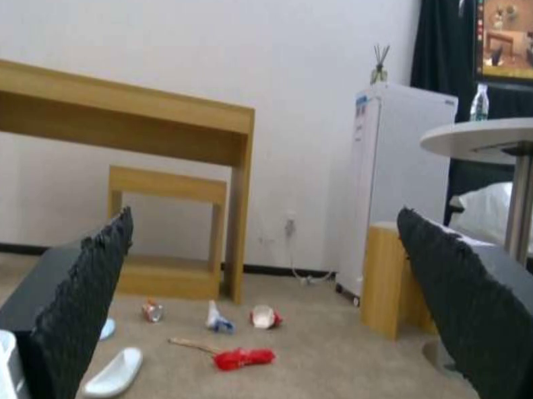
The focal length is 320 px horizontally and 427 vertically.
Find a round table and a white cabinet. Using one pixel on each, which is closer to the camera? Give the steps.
Round table: pixel (510, 138), depth ≈ 114.3 cm
White cabinet: pixel (391, 184), depth ≈ 191.1 cm
Depths: 114.3 < 191.1
Closer: round table
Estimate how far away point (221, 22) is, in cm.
223.0
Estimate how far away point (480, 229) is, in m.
2.33
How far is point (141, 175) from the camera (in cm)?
160.0
